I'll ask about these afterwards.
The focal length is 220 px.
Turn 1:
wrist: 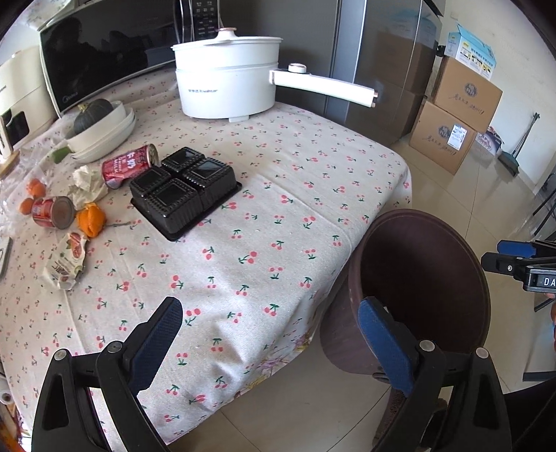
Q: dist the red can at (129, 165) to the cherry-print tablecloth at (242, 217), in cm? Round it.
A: Roughly 19 centimetres in a straight line.
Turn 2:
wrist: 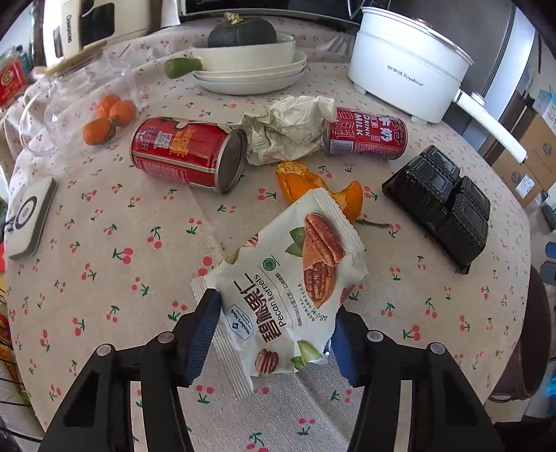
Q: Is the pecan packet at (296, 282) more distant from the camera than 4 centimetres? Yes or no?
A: yes
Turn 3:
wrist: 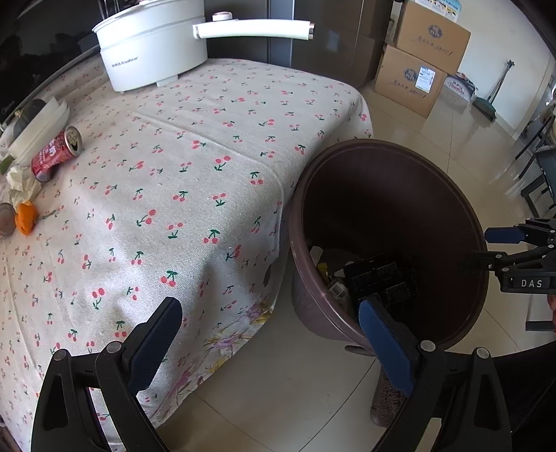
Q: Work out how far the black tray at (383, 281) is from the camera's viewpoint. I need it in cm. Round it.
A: Depth: 36 centimetres.
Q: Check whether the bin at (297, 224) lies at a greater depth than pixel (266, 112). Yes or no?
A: no
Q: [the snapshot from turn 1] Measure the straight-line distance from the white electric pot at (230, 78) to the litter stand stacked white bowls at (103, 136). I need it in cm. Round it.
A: Looks like 27 centimetres.
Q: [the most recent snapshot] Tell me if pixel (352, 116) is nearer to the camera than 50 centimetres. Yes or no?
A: yes
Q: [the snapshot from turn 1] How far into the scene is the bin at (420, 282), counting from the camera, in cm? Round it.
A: Roughly 37 centimetres.
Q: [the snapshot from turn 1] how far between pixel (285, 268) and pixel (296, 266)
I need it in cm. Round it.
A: Approximately 1 centimetre.
